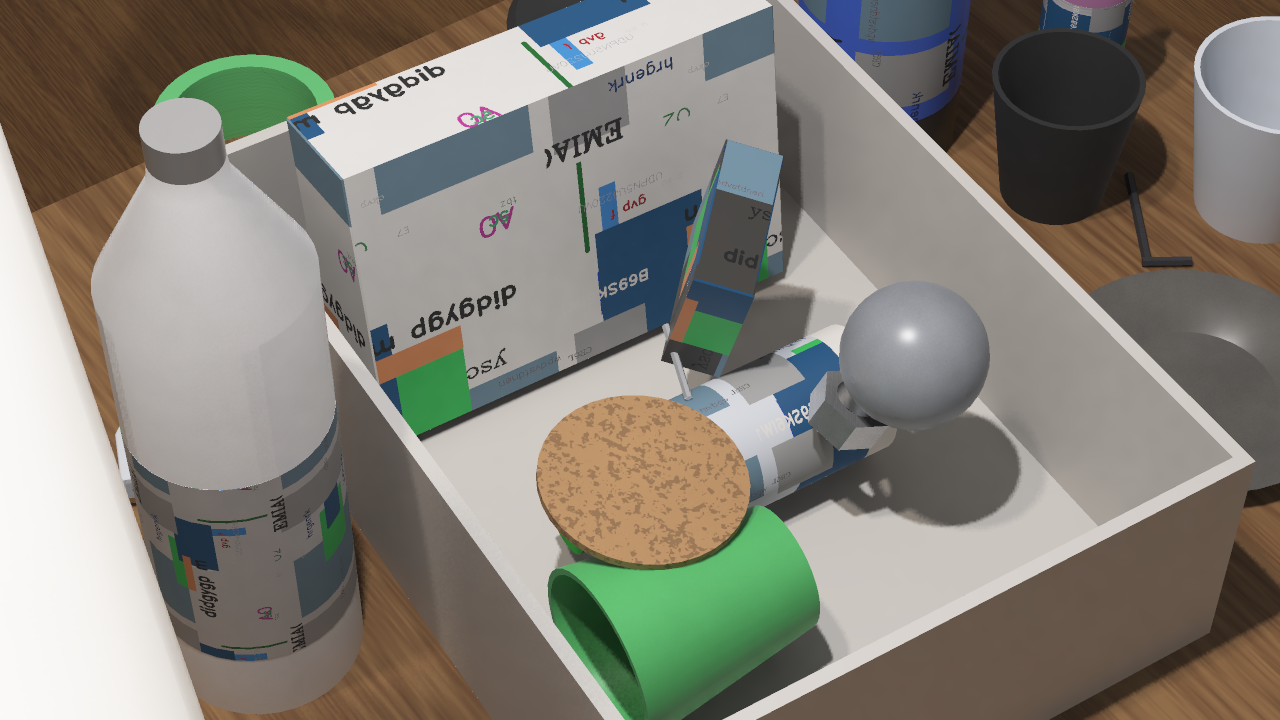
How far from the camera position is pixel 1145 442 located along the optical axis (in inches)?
46.44

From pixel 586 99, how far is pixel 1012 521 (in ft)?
0.916

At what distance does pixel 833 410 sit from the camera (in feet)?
3.906

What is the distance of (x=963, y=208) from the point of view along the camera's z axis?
4.067 ft

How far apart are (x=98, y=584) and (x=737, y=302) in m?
0.753

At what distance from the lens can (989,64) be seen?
146.9 centimetres

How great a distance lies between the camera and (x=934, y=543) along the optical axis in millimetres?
1240

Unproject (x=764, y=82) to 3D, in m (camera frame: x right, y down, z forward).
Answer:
(0.059, -0.131, 1.267)

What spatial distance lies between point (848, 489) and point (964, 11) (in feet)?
0.858

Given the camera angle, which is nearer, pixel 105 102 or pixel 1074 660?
pixel 1074 660

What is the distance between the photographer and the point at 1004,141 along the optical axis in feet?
4.456

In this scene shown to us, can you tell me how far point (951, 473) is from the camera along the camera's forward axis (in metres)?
1.268

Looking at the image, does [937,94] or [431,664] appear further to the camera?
[937,94]

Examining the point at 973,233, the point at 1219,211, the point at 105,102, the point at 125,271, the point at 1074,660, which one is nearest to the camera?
the point at 125,271

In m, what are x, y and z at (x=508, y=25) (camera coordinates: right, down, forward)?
(-0.072, -0.184, 1.469)

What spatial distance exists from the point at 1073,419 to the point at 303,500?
1.196 feet

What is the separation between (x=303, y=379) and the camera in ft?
3.428

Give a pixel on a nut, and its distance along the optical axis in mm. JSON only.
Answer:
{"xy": [839, 418], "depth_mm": 1191}
